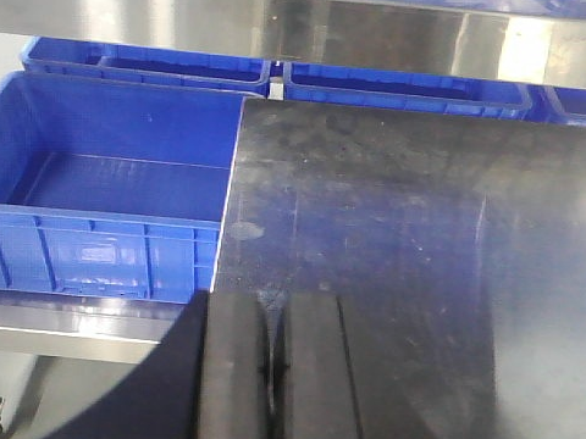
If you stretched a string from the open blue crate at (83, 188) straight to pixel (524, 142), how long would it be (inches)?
29.1

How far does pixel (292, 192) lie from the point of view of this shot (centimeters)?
45.4

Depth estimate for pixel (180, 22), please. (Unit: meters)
0.477

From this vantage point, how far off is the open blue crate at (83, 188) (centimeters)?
101.6

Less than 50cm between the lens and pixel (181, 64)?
No.

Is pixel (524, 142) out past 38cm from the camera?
Yes.

